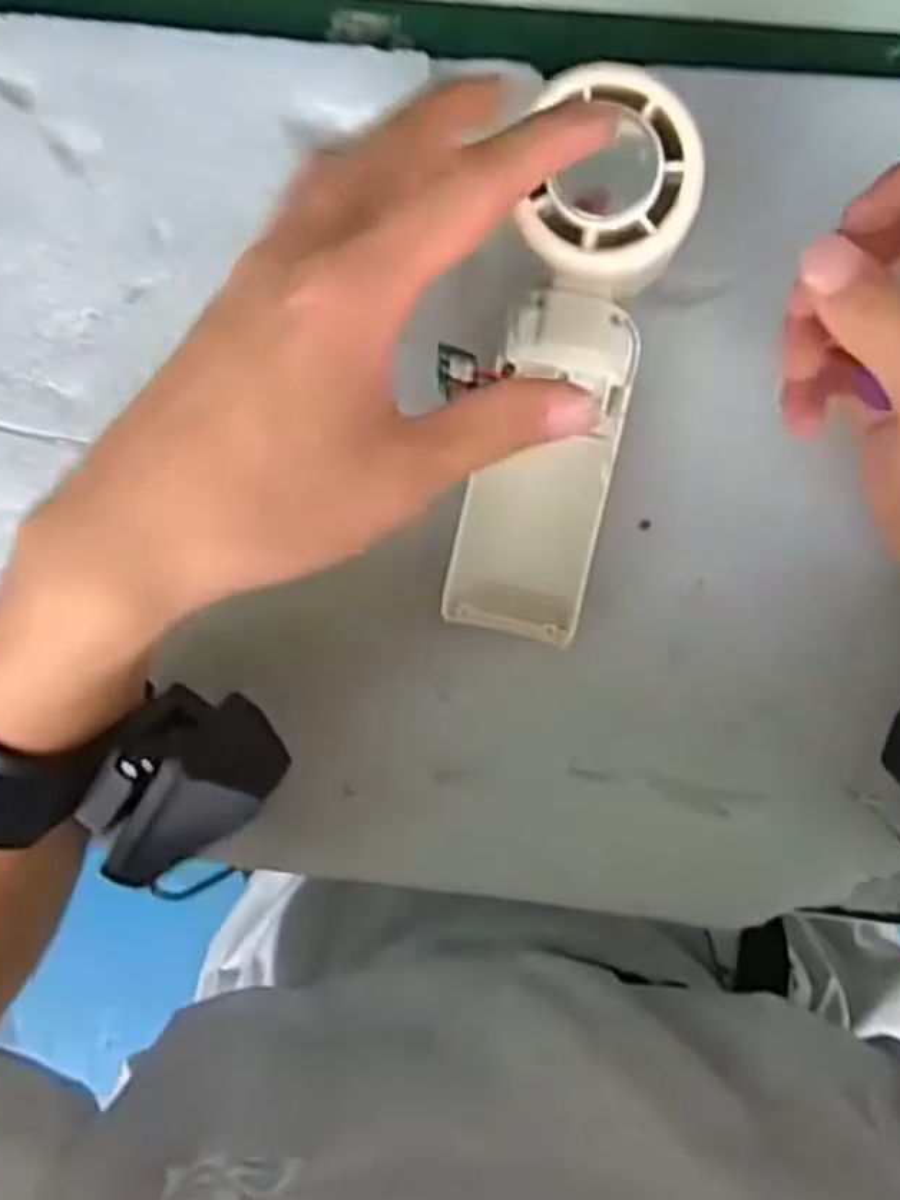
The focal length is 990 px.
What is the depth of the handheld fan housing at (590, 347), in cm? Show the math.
Endpoints: (631, 65), (466, 626)
Real size ≈ 17.8 cm
Size in pixels = √((631 - 466)² + (626 - 65)²) = 585 px
Distance from the camera = focal length · real size / size in pixels = 990 · 17.8 / 585 = 30.1 cm
